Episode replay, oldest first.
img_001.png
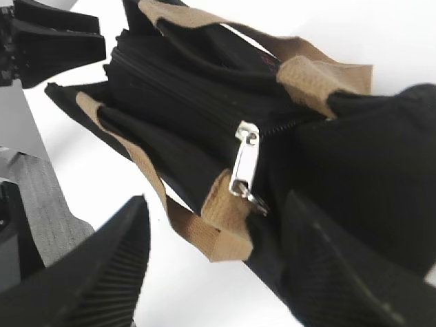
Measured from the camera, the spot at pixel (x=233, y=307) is 328 millimetres away.
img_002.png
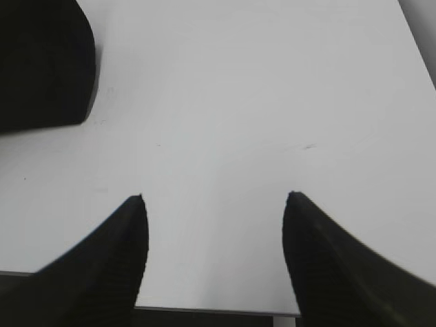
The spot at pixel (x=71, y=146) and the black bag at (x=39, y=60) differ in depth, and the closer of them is the black bag at (x=39, y=60).
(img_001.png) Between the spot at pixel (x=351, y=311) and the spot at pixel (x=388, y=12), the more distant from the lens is the spot at pixel (x=388, y=12).
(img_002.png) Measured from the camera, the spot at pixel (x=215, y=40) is 487 millimetres away.
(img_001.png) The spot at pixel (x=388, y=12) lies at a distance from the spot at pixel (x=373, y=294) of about 319 millimetres.
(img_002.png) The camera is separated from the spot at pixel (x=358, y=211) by 348 millimetres.
